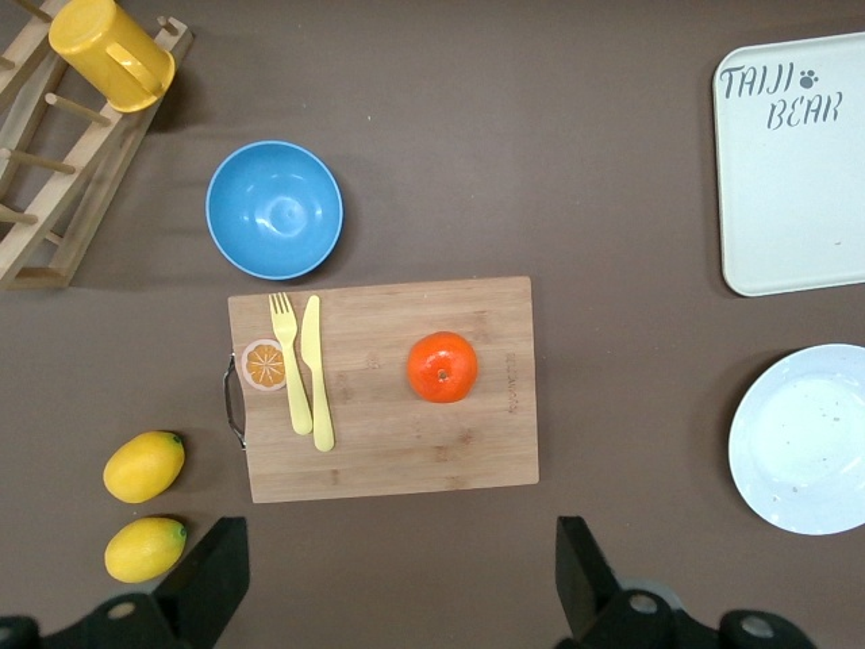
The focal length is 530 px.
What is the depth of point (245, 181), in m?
0.535
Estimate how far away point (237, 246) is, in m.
0.535
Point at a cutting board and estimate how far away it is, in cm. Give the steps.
Pixel: (400, 445)
Edges: (244, 399), (534, 380)
Apparent span = √((534 − 244)² + (399 − 380)²) = 291 px
Physical span ≈ 32.1 cm
Depth = focal length × physical span / apparent span = 530 × 32.1 / 291 = 58.5 cm
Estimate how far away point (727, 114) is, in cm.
56.4
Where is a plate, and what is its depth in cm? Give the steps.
Pixel: (798, 436)
Edges: (796, 352), (796, 532)
Apparent span = 532 − 352 = 180 px
Physical span ≈ 21.5 cm
Depth = focal length × physical span / apparent span = 530 × 21.5 / 180 = 63.3 cm
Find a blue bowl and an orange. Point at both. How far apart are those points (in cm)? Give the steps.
Blue bowl: at (275, 202), depth ≈ 55.3 cm
Orange: at (442, 358), depth ≈ 52.1 cm
Gap across the image ≈ 24.1 cm
Depth gap = 55.3 − 52.1 = 3.2 cm
Straight-line distance = √(gap across the image² + depth gap²) = √(24.1² + 3.2²) = 24.3 cm
